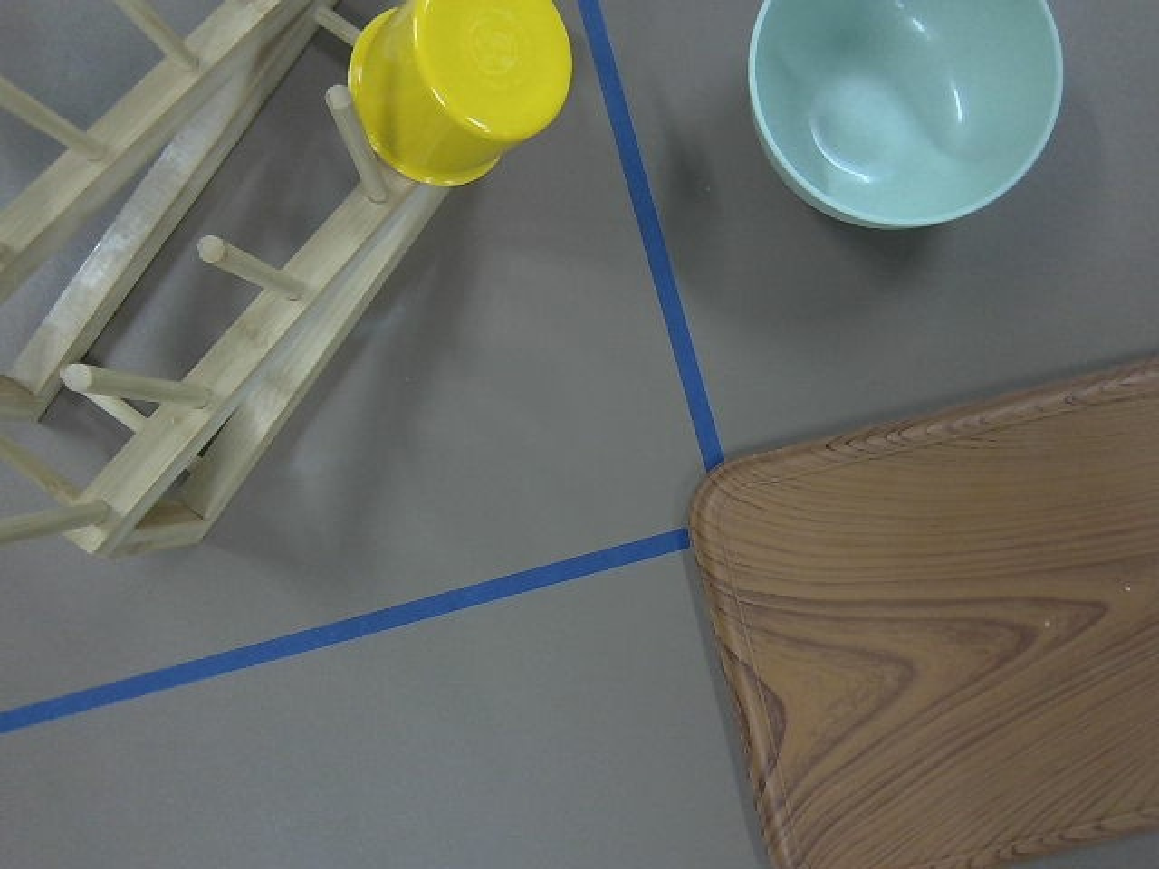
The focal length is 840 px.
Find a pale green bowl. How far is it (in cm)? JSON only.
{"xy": [902, 113], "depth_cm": 41.2}
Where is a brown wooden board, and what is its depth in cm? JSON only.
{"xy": [931, 587], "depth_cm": 40.0}
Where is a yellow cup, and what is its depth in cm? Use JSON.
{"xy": [457, 80], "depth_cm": 31.1}
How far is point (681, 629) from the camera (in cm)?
41.3
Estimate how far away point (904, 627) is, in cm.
40.0
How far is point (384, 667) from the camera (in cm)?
41.6
